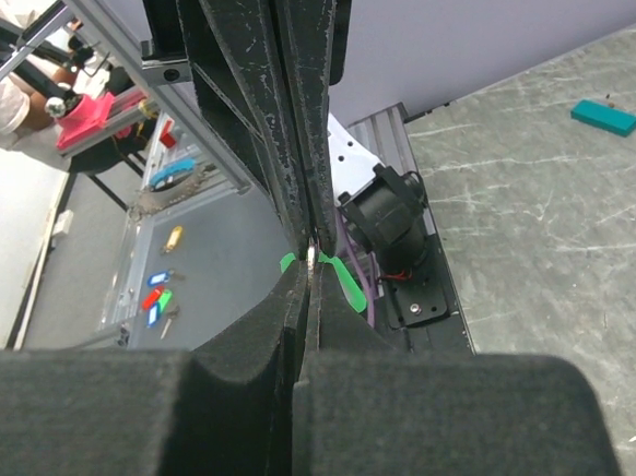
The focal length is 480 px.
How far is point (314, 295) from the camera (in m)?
0.110
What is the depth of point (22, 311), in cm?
238.1
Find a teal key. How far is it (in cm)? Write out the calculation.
Pixel: (607, 118)
Endpoints: (575, 106), (635, 127)
Size in pixels = sqrt((635 - 575)^2 + (127 - 106)^2) = 64 px
Real size: about 7.6 cm
Depth = focal length * real size / size in pixels = 480 * 7.6 / 64 = 57.0 cm
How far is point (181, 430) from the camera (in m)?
0.034
